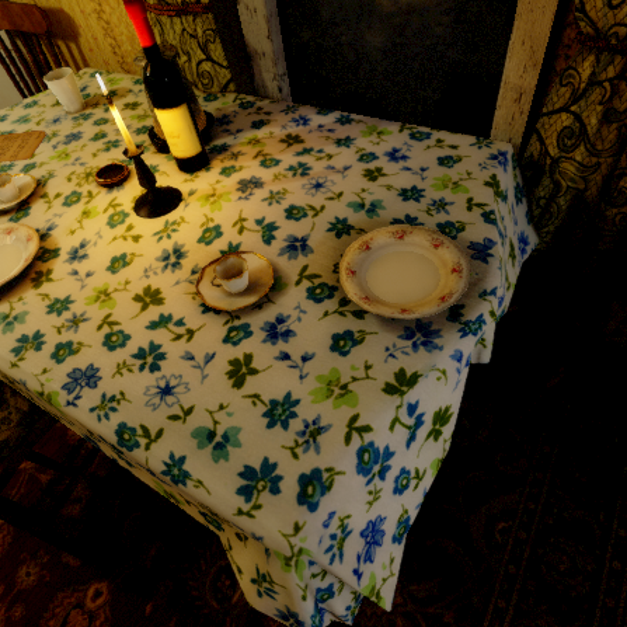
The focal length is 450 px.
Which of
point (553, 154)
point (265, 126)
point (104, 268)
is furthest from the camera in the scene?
point (265, 126)

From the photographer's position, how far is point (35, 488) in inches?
69.7

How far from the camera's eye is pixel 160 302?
1.12m

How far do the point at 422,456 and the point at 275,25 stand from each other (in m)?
1.59

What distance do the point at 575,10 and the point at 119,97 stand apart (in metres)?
1.65

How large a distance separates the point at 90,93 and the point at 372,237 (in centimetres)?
157

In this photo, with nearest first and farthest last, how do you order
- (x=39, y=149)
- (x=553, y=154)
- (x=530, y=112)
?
(x=553, y=154) → (x=530, y=112) → (x=39, y=149)

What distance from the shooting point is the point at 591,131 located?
3.98 ft

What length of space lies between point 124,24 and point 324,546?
7.43ft

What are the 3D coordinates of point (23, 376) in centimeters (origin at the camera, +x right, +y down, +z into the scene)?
(-69, 15, 105)

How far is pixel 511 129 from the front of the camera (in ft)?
4.80

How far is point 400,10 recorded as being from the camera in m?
1.45

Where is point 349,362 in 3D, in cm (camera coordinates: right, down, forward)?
(8, 10, 95)

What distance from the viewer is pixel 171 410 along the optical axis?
929mm

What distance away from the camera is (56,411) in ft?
3.51

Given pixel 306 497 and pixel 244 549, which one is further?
pixel 244 549

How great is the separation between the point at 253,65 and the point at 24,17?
1235mm

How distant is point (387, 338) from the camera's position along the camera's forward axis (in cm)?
98

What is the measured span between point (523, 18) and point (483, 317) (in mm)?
875

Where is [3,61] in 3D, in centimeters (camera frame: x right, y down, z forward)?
(-165, -134, 239)

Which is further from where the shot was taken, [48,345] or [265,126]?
[265,126]

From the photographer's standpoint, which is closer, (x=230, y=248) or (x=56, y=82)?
(x=230, y=248)

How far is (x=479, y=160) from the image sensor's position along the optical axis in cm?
132
